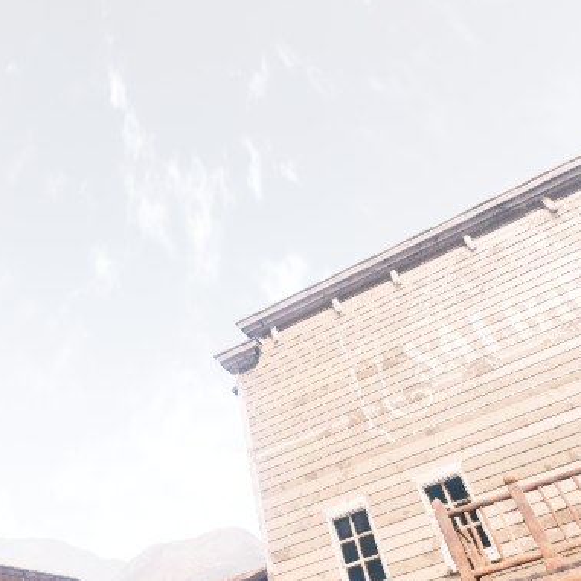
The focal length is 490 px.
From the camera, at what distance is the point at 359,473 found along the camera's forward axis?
35.1 ft

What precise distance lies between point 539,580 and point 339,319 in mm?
7828

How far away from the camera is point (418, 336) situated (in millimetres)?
11863

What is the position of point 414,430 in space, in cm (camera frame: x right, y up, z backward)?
(259, -298, -1069)

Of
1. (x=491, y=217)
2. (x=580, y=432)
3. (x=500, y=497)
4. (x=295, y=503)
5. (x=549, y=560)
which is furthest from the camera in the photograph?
(x=491, y=217)

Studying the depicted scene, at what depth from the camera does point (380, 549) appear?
382 inches

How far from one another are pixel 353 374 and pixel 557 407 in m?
4.24

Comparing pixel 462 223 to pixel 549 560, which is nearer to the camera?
pixel 549 560

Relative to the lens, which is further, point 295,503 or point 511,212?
point 511,212

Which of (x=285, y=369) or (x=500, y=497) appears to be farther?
(x=285, y=369)

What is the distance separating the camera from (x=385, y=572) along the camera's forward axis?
9.53 m

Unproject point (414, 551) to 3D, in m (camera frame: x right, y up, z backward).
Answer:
(2.28, -4.89, -9.49)

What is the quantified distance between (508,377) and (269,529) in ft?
19.9

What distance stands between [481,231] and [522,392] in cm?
437

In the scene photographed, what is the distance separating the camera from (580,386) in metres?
9.84

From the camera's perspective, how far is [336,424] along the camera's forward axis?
11.5 metres

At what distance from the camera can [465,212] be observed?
505 inches

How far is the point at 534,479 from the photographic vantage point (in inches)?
367

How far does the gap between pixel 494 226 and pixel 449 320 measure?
2875 mm

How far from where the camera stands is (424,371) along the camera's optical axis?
11.3 m

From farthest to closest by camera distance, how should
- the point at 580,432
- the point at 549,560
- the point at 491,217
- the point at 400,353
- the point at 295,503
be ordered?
the point at 491,217, the point at 400,353, the point at 295,503, the point at 580,432, the point at 549,560

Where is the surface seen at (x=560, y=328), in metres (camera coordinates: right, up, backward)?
(5.57, -0.79, -10.61)

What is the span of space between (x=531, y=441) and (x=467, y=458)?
1206 mm
